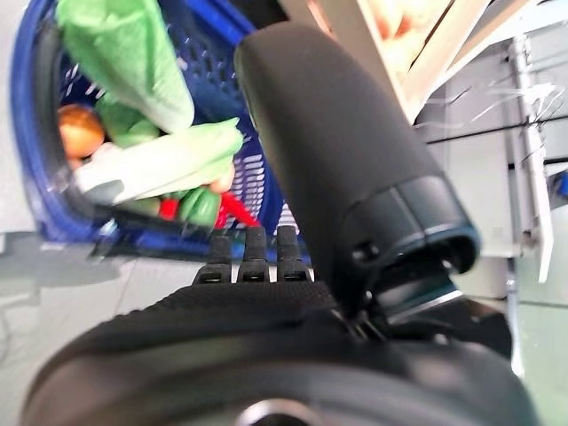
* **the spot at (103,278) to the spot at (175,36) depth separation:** 0.142 meters
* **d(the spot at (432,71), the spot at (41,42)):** 0.470 meters
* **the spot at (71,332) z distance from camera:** 0.452 meters
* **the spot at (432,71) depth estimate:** 0.408 meters
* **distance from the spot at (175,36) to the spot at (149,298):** 0.474 meters
